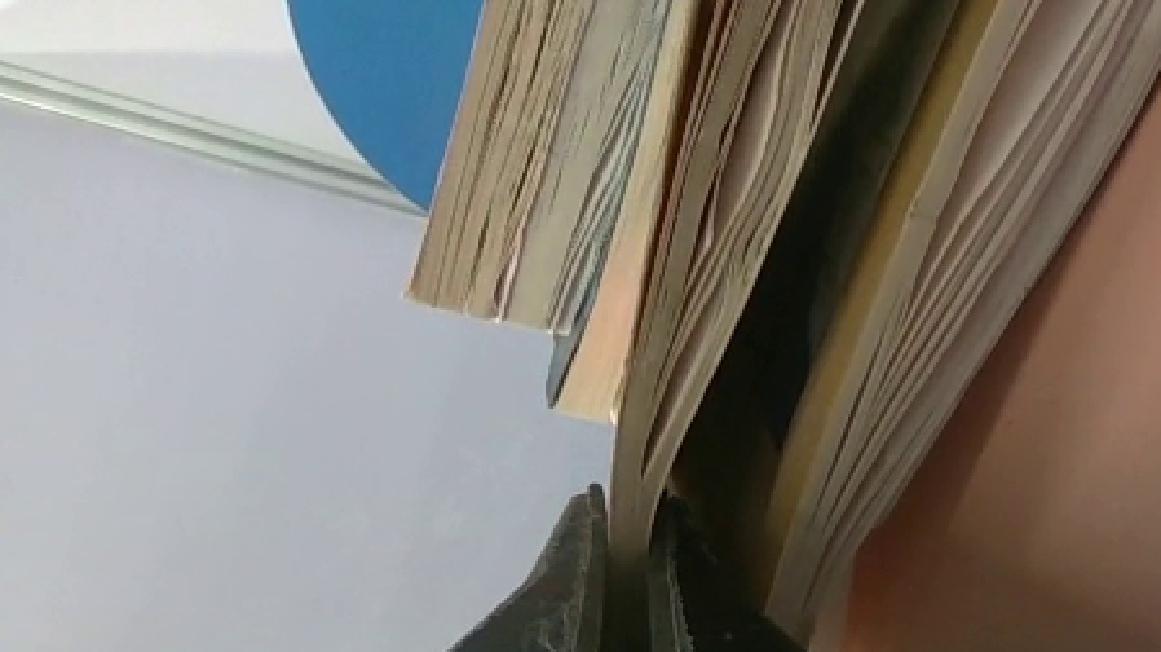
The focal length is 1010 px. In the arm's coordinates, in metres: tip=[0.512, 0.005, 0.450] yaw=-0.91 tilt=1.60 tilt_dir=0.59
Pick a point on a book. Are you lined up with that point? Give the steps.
Book: pixel (820, 47)
Going straight down, the gripper lands at: (800, 554)
Gap right in the image ~ 0.070 m
Gap up in the image ~ 0.013 m
Image right, in the arm's axes = (cos(yaw), sin(yaw)) = (cos(-0.91), sin(-0.91)) = (0.614, -0.790)
Image up, in the arm's axes = (-sin(yaw), cos(yaw)) = (0.790, 0.614)
Move = gap right * image right + gap up * image up = 0.070 * (0.614, -0.790) + 0.013 * (0.790, 0.614) = (0.053, -0.047) m
New position = tip + move = (0.512, 0.005) + (0.053, -0.047) = (0.565, -0.042) m
Distance to move = sqrt(0.053**2 + (-0.047)**2) = 0.071 m
Lined up (within 0.02 m)? 0.071 >= 0.02, so no
